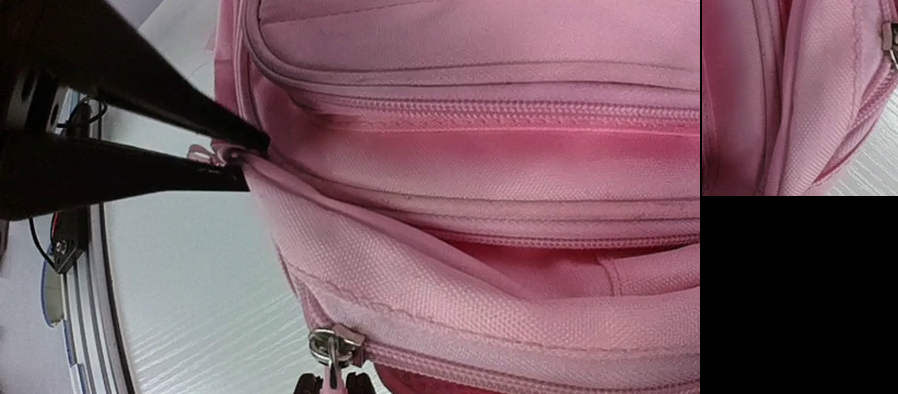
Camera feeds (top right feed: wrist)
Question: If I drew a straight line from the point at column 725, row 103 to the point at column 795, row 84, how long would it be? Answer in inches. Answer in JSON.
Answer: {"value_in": 1.7}

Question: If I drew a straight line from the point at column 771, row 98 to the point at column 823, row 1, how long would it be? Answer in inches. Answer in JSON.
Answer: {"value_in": 1.9}

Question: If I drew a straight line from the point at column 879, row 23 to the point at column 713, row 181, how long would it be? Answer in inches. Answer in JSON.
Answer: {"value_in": 3.7}

